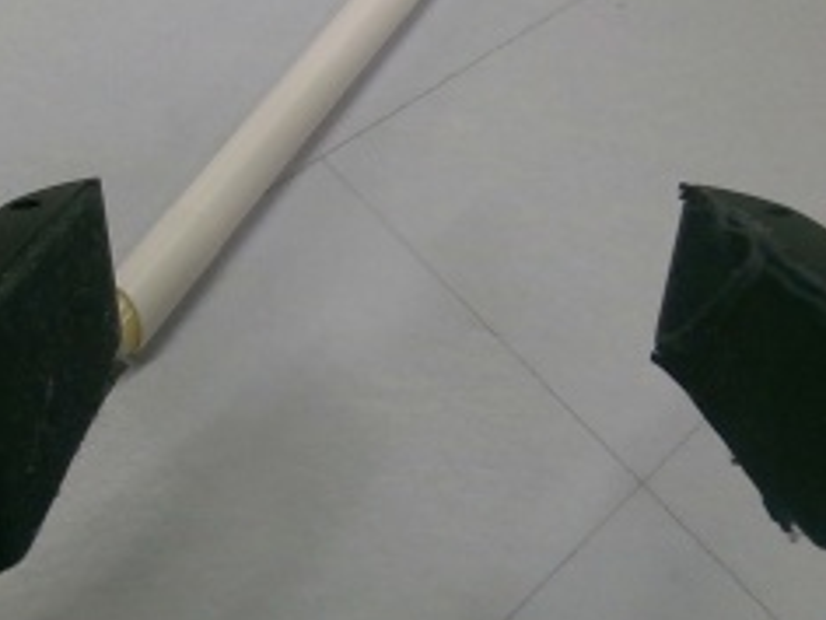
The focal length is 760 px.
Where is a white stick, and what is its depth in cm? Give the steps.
Position in the image: (299, 127)
Edge pixels: (259, 101), (305, 139)
Size in the image = sqrt((305 - 259)**2 + (139 - 101)**2) = 60 px
Real size ~ 1.2 cm
Depth = focal length * real size / size in the image = 760 * 1.2 / 60 = 15.2 cm
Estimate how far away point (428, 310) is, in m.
0.15
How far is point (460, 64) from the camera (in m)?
0.18
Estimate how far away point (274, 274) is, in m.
0.15
